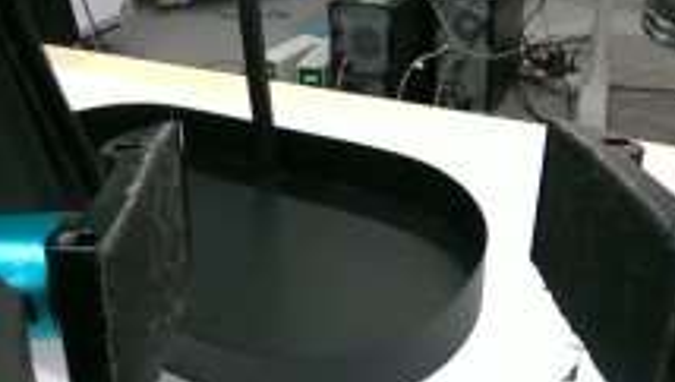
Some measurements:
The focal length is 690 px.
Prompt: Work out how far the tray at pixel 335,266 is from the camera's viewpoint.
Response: approximately 0.326 meters

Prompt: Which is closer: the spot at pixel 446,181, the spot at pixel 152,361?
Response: the spot at pixel 152,361

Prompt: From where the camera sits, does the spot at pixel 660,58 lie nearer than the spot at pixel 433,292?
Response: nope

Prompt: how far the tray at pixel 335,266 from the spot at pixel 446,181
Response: approximately 0.067 meters

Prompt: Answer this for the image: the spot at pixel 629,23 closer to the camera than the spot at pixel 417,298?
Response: nope

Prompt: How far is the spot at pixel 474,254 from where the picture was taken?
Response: approximately 0.311 meters

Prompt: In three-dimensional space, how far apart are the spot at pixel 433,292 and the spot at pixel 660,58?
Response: approximately 2.006 meters

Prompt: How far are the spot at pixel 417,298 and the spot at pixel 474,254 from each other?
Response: approximately 0.033 meters

